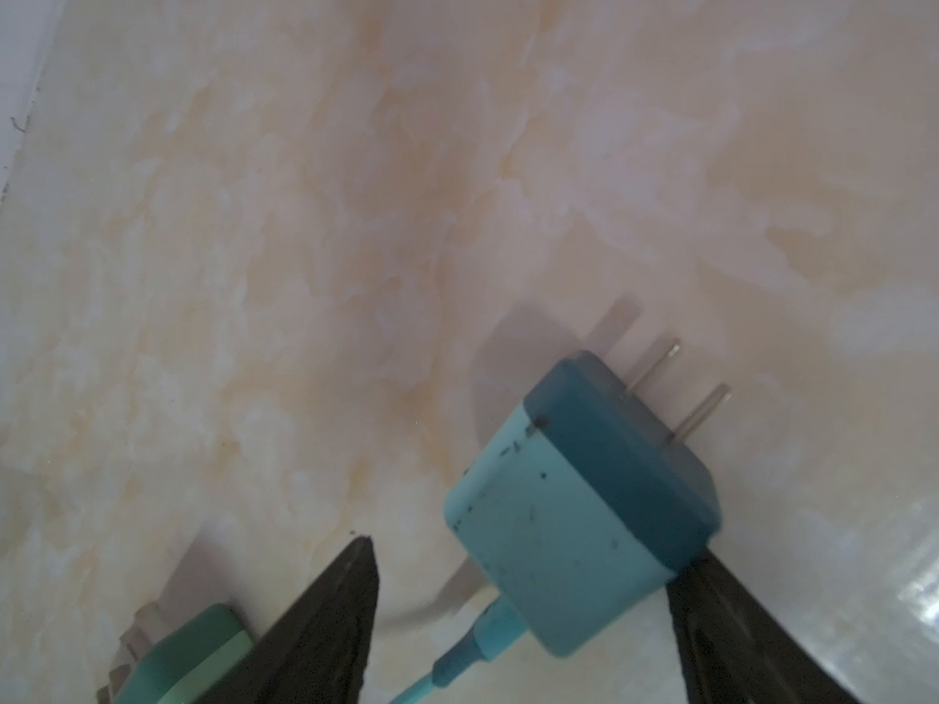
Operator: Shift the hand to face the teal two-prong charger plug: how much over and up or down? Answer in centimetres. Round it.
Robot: right: 1 cm, up: 2 cm
